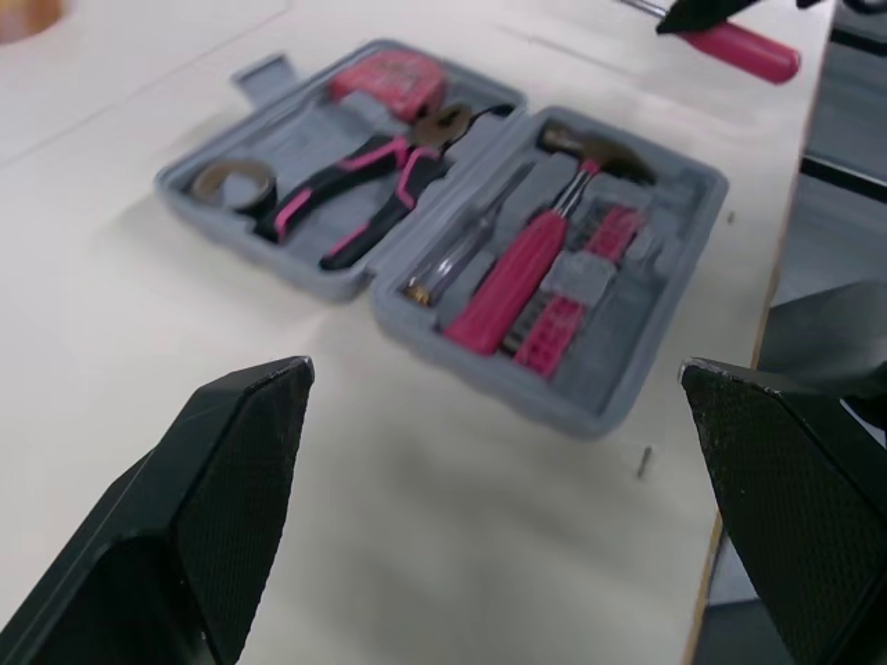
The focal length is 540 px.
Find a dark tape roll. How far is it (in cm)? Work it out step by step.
Pixel: (208, 183)
Endpoints: (199, 174), (276, 195)
Size in pixels = √((276 − 199)² + (195 − 174)²) = 80 px
True size ≈ 4.2 cm
Distance = focal length × true size / size in pixels = 540 × 4.2 / 80 = 28.4 cm
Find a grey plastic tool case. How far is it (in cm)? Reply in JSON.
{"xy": [297, 130], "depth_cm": 30.9}
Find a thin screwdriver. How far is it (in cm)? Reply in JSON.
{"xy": [771, 61], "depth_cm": 33.1}
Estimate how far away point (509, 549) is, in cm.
18.9
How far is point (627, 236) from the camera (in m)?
0.28
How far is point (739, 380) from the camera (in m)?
0.09
